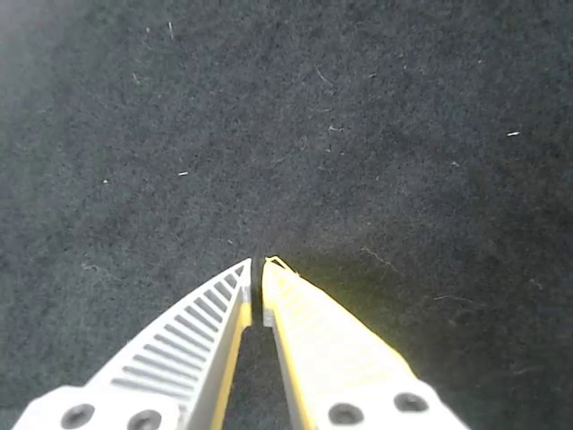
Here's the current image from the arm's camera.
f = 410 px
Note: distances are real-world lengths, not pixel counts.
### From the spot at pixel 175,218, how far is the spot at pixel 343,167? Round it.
6 centimeters

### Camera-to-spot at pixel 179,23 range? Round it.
14 centimeters

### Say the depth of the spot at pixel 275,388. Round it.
14 centimeters

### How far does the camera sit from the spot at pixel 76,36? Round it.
14 centimeters

